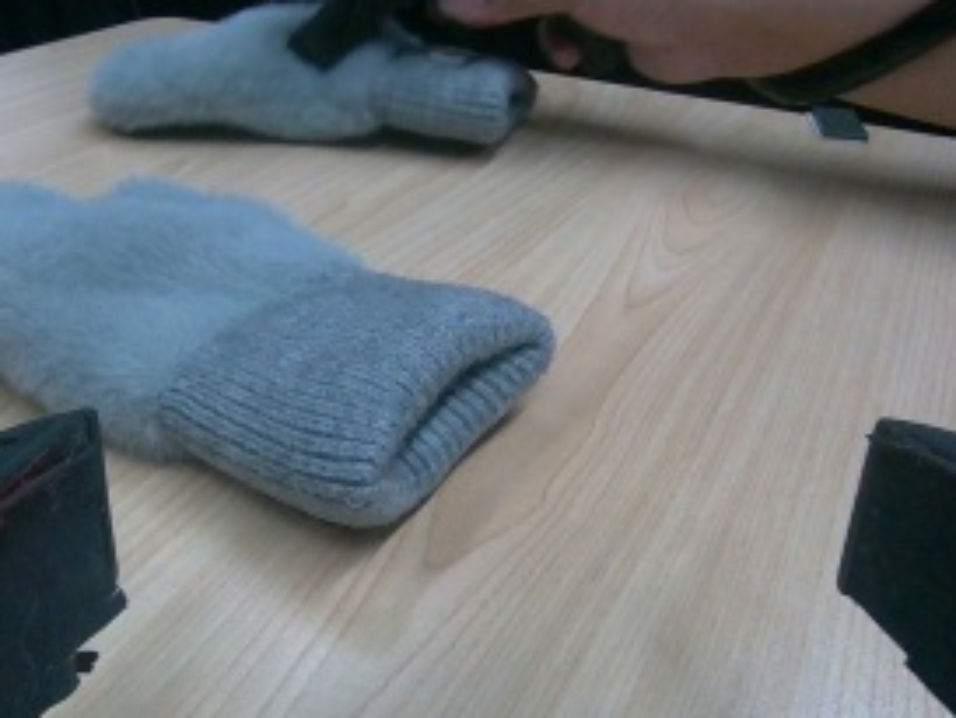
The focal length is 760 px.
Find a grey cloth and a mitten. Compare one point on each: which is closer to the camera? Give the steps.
Grey cloth: at (152, 302), depth ≈ 21.2 cm
Mitten: at (218, 75), depth ≈ 35.9 cm
Compare the depths: 21.2 < 35.9
Closer to the camera: grey cloth
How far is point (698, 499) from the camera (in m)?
0.181
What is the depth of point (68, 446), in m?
0.080
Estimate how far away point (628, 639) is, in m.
0.151
